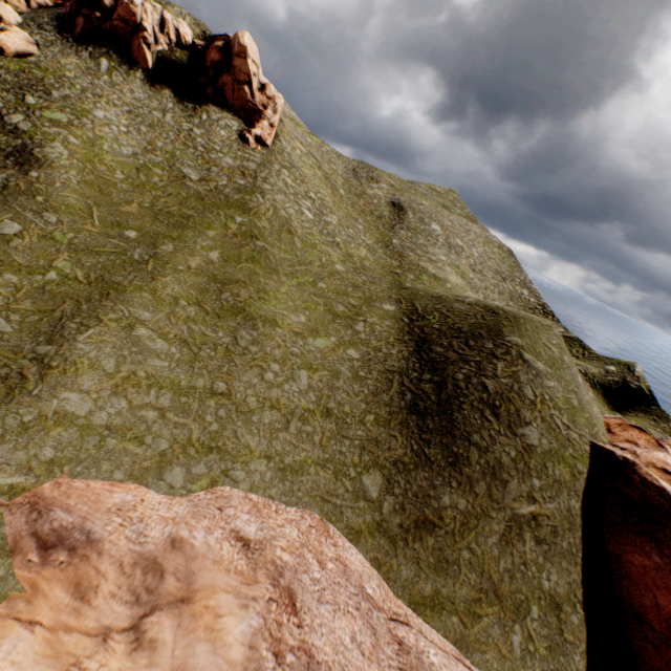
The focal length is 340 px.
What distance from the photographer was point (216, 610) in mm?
12234

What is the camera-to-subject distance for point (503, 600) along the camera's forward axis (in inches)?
672

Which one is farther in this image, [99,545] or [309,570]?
[309,570]

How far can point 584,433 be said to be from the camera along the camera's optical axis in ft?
76.7

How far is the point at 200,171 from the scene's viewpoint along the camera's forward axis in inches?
1278

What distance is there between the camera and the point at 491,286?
50125mm

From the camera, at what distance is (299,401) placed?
20734mm

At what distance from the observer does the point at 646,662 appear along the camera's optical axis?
1800cm

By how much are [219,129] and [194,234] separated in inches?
758

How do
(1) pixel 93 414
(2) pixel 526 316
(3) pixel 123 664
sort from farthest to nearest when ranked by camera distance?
(2) pixel 526 316
(1) pixel 93 414
(3) pixel 123 664

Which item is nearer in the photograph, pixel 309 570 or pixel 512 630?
pixel 309 570

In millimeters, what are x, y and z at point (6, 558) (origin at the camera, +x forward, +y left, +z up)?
(11617, 11381, -7715)

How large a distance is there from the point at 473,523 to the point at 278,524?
35.3ft

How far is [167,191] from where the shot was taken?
95.3ft

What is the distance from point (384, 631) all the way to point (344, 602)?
2.03 meters

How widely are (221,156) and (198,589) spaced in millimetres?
36774

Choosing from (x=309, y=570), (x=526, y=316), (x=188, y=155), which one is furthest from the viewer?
(x=188, y=155)

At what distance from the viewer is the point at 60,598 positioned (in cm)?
1157

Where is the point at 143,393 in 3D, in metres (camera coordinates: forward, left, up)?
(17.20, 9.86, -2.98)

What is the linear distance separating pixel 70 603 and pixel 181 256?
784 inches

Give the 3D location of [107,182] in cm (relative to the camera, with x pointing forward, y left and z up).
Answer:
(2659, 1808, 1209)

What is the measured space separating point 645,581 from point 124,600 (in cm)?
2624

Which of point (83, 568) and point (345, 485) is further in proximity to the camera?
point (345, 485)
